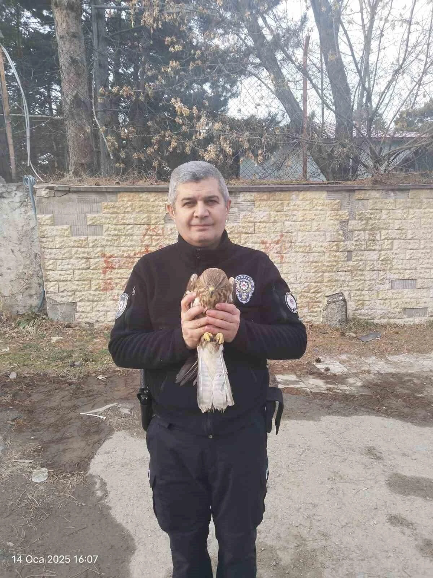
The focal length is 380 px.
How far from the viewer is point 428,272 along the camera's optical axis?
6719 mm

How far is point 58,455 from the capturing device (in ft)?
10.8

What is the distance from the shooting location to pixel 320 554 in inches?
91.0

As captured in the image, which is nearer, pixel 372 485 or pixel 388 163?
pixel 372 485

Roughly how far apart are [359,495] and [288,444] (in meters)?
0.79

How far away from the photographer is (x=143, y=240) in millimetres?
6191

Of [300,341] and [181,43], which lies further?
[181,43]

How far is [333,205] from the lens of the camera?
6.34m

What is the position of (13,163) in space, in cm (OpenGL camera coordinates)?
(-359, 222, -675)

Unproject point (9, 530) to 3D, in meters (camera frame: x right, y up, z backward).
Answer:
(-1.36, -1.58, -2.50)

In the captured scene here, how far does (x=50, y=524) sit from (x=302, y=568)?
5.42 ft

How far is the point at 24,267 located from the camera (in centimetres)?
641

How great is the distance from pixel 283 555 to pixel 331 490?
2.31 ft

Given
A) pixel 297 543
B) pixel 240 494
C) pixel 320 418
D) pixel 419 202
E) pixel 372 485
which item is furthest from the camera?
pixel 419 202

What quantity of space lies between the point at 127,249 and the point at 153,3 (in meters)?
4.75

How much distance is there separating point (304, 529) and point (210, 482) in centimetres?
126

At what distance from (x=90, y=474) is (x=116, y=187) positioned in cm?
427

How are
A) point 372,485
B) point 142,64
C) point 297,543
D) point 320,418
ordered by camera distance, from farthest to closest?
point 142,64 > point 320,418 > point 372,485 > point 297,543

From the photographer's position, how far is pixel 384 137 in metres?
6.95

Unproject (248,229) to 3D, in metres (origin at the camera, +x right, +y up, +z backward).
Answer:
(0.52, 0.98, -6.29)

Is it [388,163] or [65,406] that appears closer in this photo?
[65,406]

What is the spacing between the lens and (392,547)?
2.35 metres

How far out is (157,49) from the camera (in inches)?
321
